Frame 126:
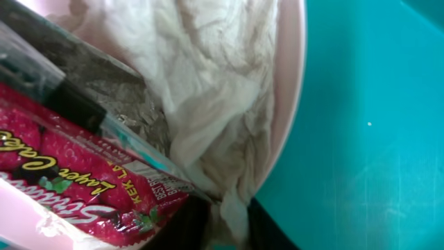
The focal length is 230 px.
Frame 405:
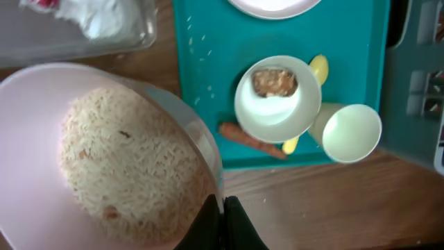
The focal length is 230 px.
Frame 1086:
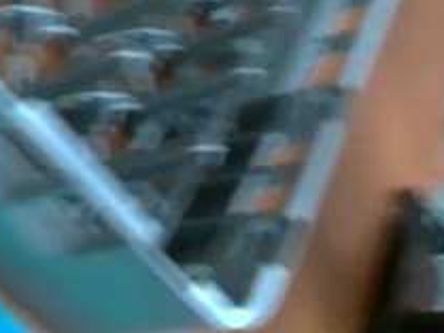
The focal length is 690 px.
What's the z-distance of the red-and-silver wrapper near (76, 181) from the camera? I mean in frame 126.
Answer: 82 millimeters.
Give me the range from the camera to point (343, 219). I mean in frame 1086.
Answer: 530 millimeters.
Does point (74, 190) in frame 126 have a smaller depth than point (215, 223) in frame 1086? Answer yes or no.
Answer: Yes.
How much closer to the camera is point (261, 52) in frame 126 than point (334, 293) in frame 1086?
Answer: 417 millimeters.
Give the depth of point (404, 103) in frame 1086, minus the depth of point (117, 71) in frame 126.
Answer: 551 millimeters.
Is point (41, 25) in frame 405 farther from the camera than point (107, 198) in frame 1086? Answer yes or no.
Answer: Yes.
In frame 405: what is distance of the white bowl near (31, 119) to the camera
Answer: 110 millimeters.
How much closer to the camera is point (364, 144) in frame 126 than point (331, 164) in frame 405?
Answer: 298 millimeters.
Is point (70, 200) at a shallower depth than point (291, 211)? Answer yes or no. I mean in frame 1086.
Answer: Yes.
